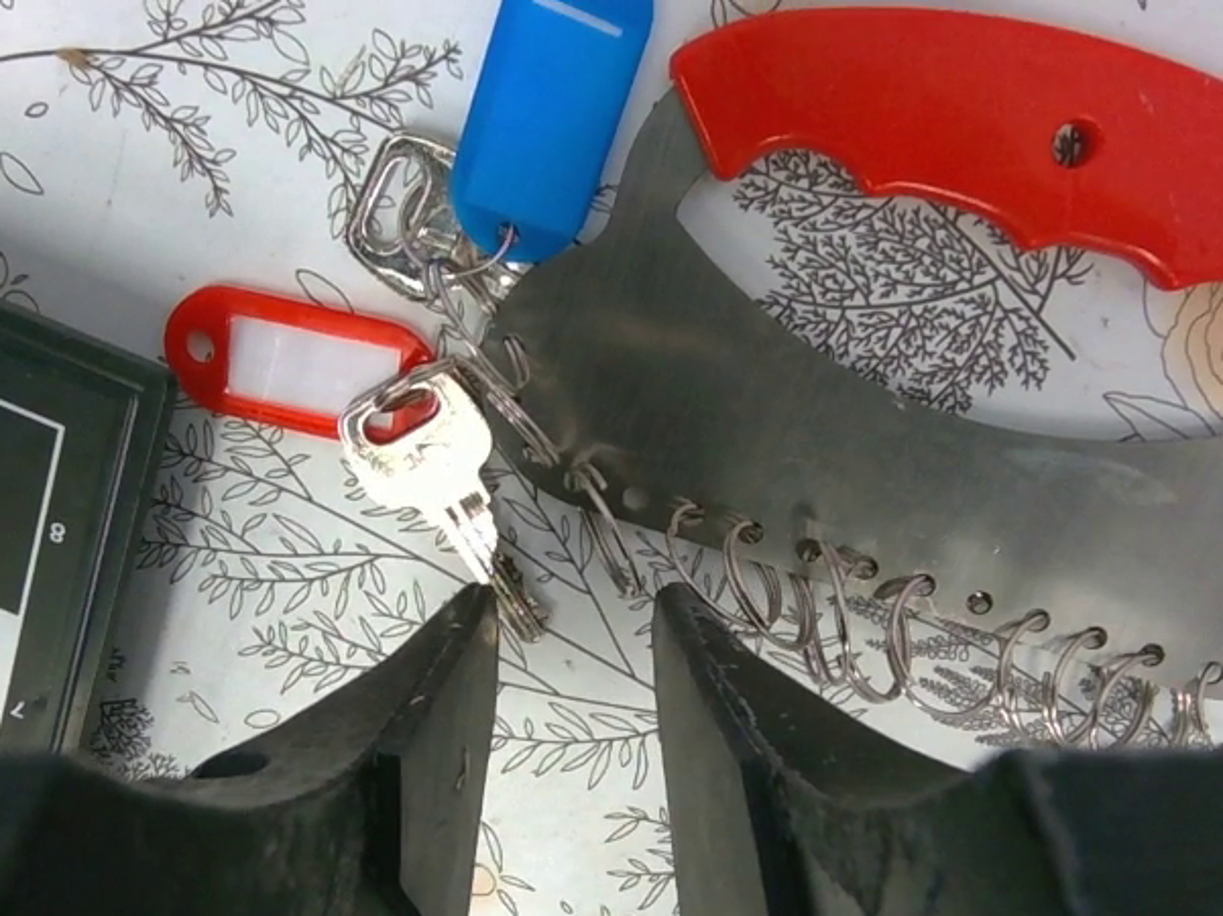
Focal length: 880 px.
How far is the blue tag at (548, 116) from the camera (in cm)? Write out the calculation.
Actual size ~ 2.2 cm
Edge pixels: (475, 93), (612, 137)
Apparent size = sqrt((612 - 475)**2 + (137 - 93)**2) = 144 px
Distance = focal length * actual size / apparent size = 880 * 2.2 / 144 = 13.4 cm
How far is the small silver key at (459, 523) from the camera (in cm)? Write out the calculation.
Actual size ~ 5.1 cm
Edge pixels: (386, 383), (517, 634)
Apparent size = sqrt((517 - 386)**2 + (634 - 383)**2) = 283 px
Distance = focal length * actual size / apparent size = 880 * 5.1 / 283 = 15.9 cm
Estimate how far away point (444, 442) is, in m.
0.152
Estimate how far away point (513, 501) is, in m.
0.156
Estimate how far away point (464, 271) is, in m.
0.145
